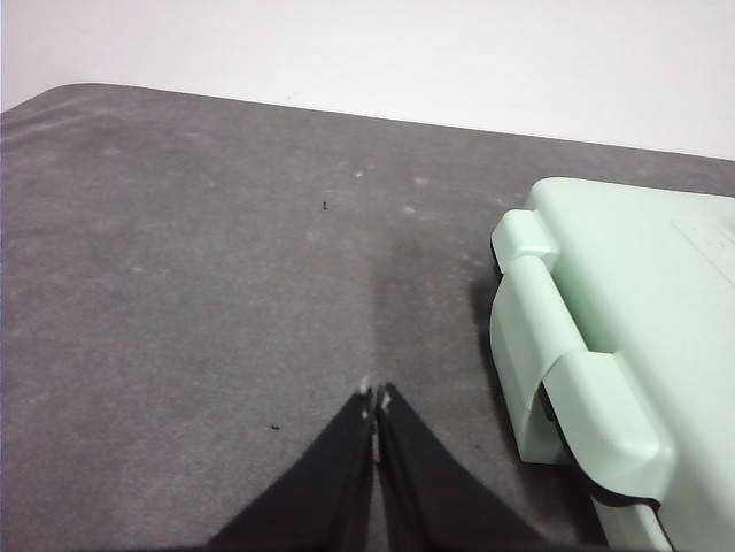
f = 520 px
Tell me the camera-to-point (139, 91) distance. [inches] Approximately 26.1 inches.
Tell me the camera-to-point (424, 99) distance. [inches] Approximately 26.7 inches.
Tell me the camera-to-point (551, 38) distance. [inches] Approximately 25.2 inches.
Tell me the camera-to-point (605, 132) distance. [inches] Approximately 27.9 inches.
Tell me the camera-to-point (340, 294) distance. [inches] Approximately 13.8 inches.
